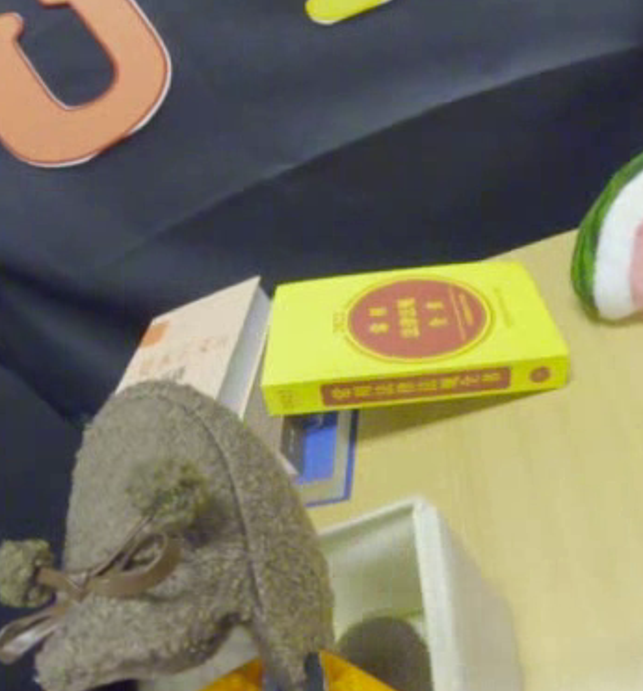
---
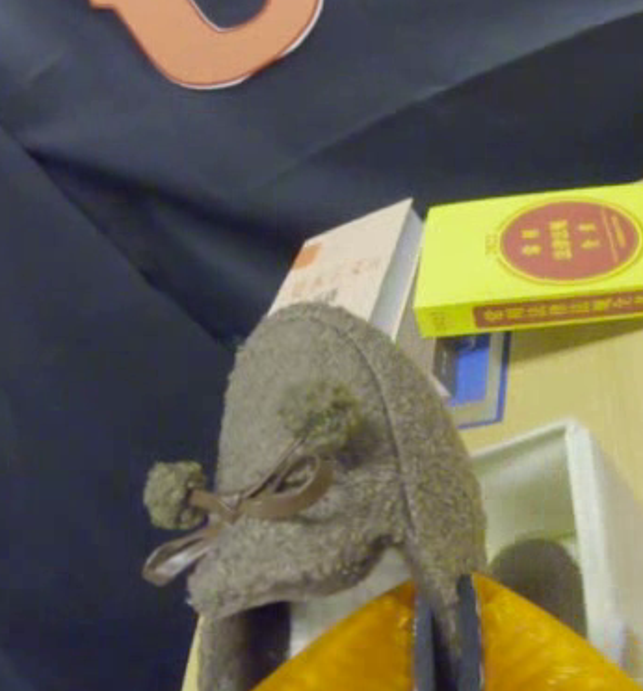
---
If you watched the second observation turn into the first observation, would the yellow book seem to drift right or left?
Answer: left
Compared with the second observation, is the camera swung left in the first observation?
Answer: no
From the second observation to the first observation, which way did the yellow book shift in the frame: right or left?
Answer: left
